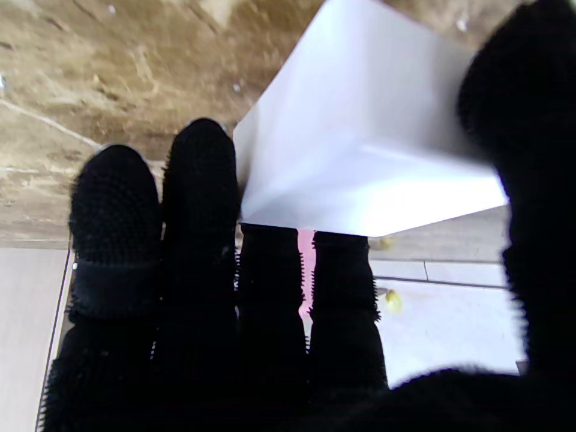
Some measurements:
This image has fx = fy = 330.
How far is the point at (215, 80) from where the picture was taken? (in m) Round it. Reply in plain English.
That's 0.11 m.
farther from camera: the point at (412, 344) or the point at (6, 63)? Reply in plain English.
That would be the point at (412, 344).
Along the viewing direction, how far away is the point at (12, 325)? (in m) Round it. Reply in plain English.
0.48 m from the camera.
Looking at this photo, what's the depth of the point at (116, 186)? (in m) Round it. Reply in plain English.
About 0.07 m from the camera.
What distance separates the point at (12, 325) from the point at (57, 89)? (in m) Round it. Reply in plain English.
Estimated: 0.55 m.
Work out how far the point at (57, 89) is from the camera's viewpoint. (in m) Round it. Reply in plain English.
Somewhere near 0.12 m.
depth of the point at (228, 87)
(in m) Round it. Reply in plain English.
Estimated at 0.12 m.
